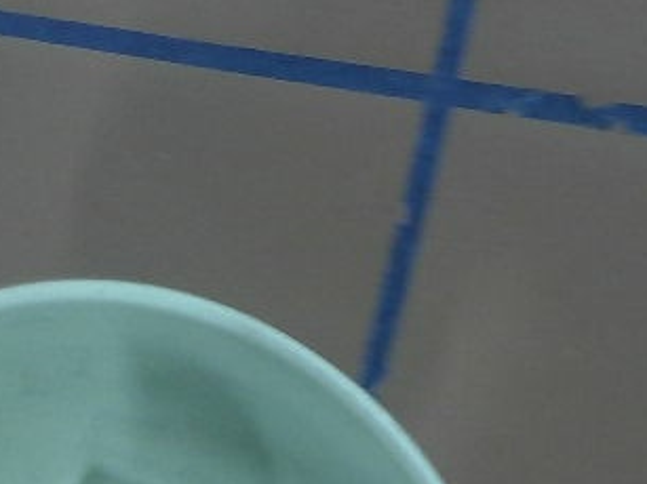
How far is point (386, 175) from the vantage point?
1.100 ft

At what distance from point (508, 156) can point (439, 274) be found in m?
0.046

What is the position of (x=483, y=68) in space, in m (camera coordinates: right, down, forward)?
(0.055, -0.059, 0.327)

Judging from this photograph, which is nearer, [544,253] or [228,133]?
[544,253]

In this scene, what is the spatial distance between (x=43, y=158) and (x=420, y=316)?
16.2cm

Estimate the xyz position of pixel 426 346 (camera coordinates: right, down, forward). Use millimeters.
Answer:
(34, 35, 324)

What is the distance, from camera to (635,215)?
304 millimetres

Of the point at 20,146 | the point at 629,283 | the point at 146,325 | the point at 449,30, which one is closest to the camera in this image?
the point at 146,325

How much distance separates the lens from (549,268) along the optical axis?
312mm

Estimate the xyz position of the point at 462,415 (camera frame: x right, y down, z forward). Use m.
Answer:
(0.045, 0.056, 0.317)

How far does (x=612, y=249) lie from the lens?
1.002 ft

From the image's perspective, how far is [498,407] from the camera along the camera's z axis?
0.313 meters

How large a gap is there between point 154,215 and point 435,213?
106 mm

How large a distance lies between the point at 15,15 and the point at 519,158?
0.699ft

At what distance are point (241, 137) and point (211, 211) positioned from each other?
29 mm

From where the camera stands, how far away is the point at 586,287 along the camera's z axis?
30.7 cm

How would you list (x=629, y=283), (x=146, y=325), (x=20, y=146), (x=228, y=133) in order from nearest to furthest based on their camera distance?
(x=146, y=325) → (x=629, y=283) → (x=228, y=133) → (x=20, y=146)

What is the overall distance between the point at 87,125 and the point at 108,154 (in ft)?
0.051

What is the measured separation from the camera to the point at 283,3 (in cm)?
35.7

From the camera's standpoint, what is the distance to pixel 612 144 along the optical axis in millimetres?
308

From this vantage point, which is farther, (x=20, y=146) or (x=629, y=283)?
(x=20, y=146)

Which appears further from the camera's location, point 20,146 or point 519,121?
point 20,146

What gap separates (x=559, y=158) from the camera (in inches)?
12.36
